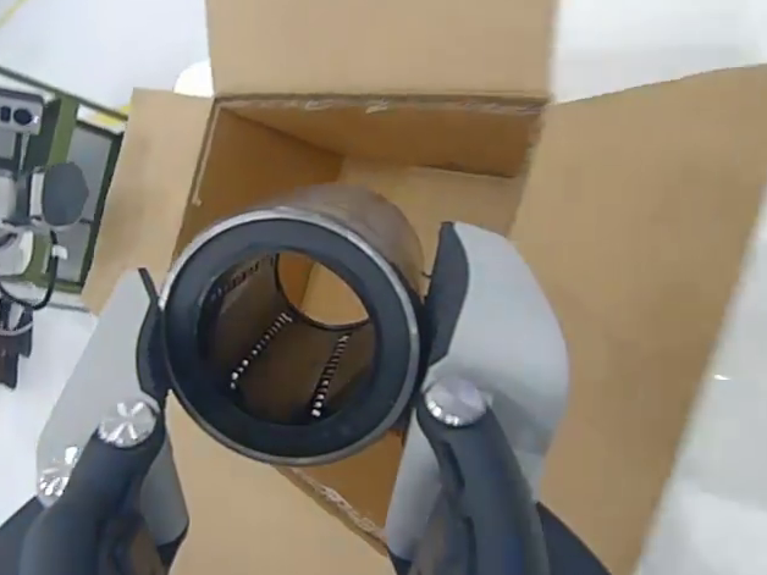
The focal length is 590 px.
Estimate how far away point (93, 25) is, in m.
3.15
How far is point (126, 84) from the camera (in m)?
2.68
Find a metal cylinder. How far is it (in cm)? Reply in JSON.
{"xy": [287, 348], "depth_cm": 14.0}
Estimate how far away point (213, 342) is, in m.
0.12
